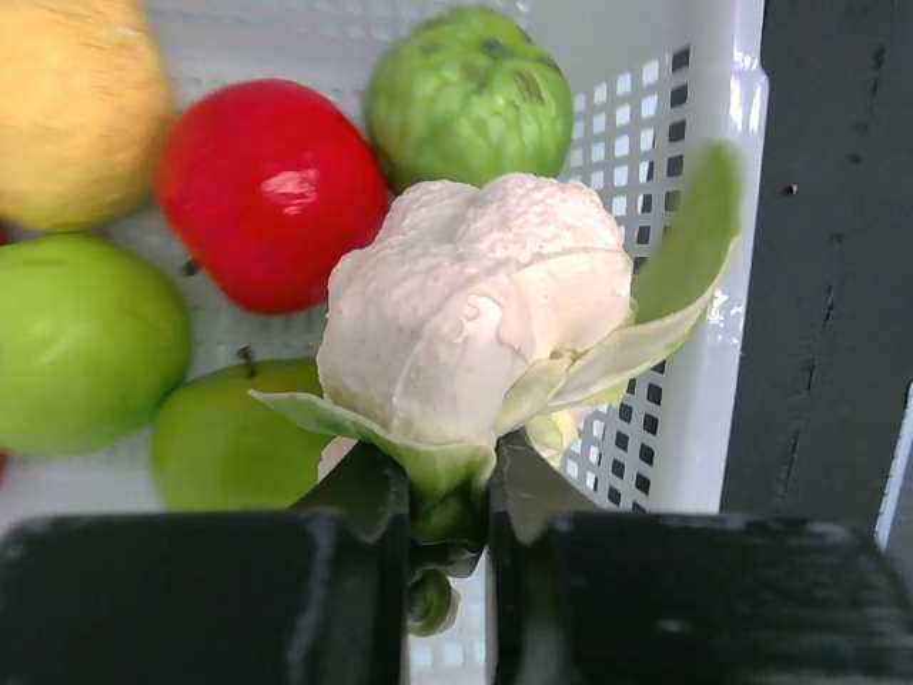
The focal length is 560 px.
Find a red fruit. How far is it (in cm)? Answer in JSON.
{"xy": [271, 189], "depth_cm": 17.0}
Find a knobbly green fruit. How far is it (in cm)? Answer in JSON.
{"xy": [467, 103], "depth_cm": 17.4}
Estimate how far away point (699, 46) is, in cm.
15.7
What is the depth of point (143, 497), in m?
0.242
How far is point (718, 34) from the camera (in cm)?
15.4
